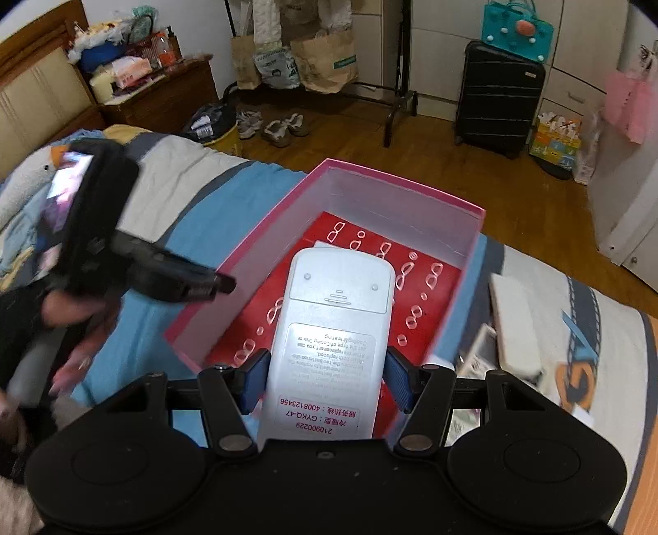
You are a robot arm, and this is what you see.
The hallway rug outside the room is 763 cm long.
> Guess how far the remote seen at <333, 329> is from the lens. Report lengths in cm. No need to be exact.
12 cm.
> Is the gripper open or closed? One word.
Closed
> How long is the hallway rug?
The hallway rug is 763 cm long.
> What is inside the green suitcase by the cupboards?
The suitcase by the cupboards is black, not green, and its contents can't be seen.
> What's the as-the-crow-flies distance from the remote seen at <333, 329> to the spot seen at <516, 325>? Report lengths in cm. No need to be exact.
28 cm.
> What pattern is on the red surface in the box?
It has white chain-like links or loops printed on it.
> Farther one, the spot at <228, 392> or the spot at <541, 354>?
The spot at <541, 354>.
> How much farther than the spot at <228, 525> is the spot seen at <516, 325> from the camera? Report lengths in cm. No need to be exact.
26 cm.
